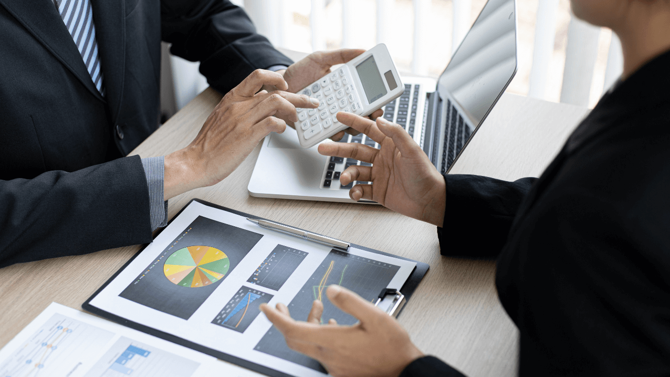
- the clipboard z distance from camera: 680 mm
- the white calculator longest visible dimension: 158 mm
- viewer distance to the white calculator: 927 mm
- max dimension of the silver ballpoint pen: 120 mm
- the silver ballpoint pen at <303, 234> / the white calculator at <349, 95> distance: 226 mm
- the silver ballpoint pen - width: 8 mm
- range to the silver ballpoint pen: 801 mm
